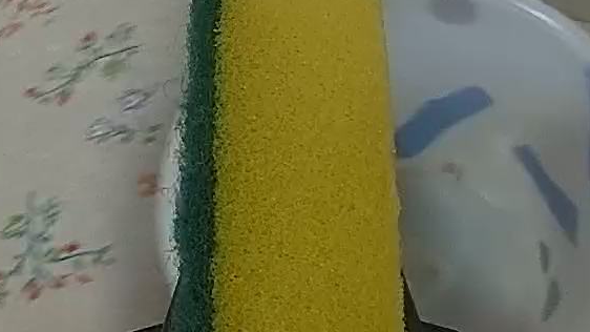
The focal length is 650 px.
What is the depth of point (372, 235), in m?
0.08
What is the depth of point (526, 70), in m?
0.28
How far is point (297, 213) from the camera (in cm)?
8.3
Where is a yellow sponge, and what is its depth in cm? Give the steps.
Position in the image: (302, 272)
Edge pixels: (209, 261), (399, 261)
Apparent size = 399 - 209 = 190 px
Actual size ≈ 2.4 cm
Distance from the camera = focal length * actual size / apparent size = 650 * 2.4 / 190 = 8.2 cm
